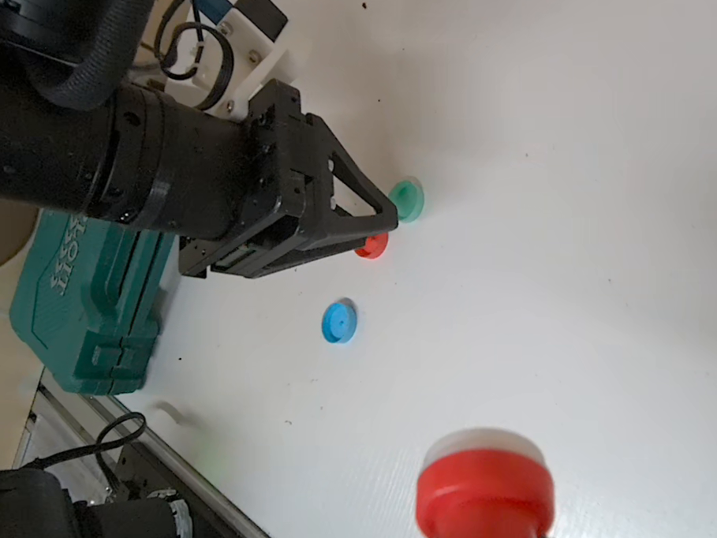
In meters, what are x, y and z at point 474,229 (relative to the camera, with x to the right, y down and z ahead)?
(0.071, -0.022, 0.313)

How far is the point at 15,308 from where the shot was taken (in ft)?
2.08

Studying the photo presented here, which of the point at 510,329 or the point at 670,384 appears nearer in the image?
the point at 670,384

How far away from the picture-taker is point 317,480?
1.194 ft

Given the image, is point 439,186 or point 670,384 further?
point 439,186

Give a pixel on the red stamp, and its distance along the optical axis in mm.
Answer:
[485,510], 88 mm

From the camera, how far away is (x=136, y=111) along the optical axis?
0.26m

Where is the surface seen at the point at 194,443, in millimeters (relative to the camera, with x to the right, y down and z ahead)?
(-125, 131, 468)

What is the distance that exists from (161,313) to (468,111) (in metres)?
0.34

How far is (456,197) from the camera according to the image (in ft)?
1.07

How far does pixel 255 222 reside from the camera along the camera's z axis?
27.8cm

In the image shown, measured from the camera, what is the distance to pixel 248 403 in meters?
0.43

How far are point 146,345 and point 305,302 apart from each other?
199 mm

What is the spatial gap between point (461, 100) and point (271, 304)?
20.3cm

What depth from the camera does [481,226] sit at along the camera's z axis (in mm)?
310

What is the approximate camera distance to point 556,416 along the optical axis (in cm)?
25.7

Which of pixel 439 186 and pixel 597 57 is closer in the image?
pixel 597 57

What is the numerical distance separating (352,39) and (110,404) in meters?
0.40
